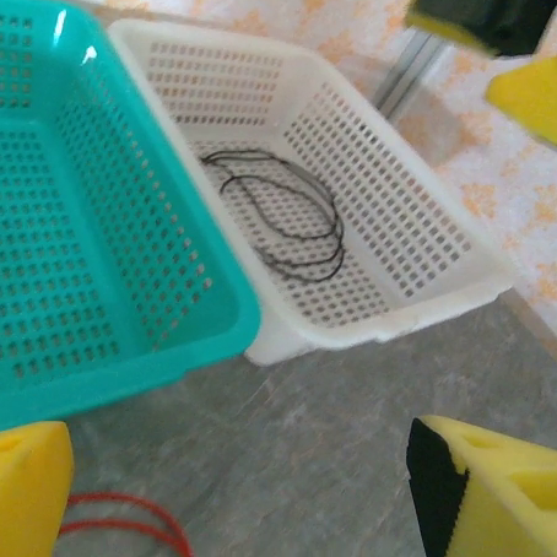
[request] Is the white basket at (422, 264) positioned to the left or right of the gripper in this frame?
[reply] right
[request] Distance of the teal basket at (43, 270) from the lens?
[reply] ~35.6 centimetres
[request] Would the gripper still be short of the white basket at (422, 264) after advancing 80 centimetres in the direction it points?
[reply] no
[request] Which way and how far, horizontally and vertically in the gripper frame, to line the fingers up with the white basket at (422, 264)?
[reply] right: 17.6 centimetres, then down: 12.9 centimetres
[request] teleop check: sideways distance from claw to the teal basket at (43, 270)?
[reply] left: 14.5 centimetres
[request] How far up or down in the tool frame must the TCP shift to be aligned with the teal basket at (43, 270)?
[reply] down: 8.7 centimetres
